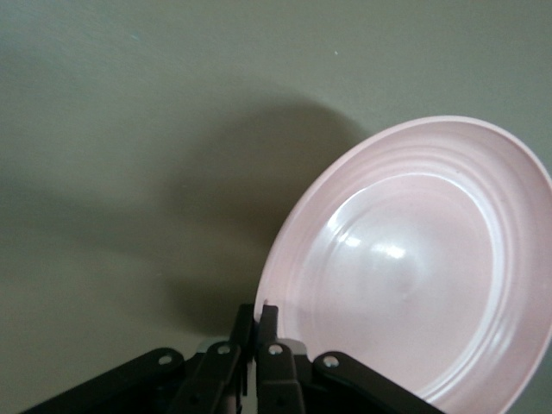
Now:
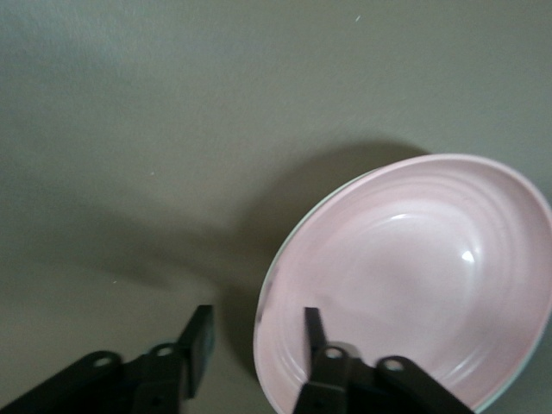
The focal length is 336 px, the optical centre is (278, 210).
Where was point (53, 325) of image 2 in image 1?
[117, 312]
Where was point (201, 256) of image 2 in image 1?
[229, 248]
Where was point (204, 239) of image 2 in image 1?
[231, 234]
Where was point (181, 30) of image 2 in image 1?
[205, 76]
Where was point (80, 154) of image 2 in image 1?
[132, 178]
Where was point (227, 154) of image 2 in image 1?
[244, 168]
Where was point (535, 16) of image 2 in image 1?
[464, 46]
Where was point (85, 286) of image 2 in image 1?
[141, 280]
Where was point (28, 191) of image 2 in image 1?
[93, 211]
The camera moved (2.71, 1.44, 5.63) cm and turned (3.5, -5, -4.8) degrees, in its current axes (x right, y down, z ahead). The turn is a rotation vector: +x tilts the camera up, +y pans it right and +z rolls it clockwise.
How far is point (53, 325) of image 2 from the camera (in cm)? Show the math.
Match in image 1: (117, 312)
Lens distortion: small
Without the rotation = (117, 312) rotated by (-3.5, 5, 4.8) degrees = (140, 318)
Disparity in x = 140 - 53 = 87 px
Pixels from centre = 140 - 278 = -138 px
Depth = (focal length * move right - pixels from centre * move ahead) / disparity = (336 * 2.71 - (-138) * 5.63) / 87 = (910.56 - (-776.94)) / 87 = 1687.5 / 87 = 19.4 cm
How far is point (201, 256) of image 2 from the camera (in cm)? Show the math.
Match in image 1: (229, 248)
Lens distortion: small
Without the rotation = (229, 248) rotated by (-3.5, 5, 4.8) degrees = (254, 265)
Disparity in x = 254 - 201 = 53 px
Pixels from centre = 254 - 278 = -24 px
Depth = (focal length * move right - pixels from centre * move ahead) / disparity = (336 * 2.71 - (-24) * 5.63) / 53 = (910.56 - (-135.12)) / 53 = 1045.68 / 53 = 19.7 cm
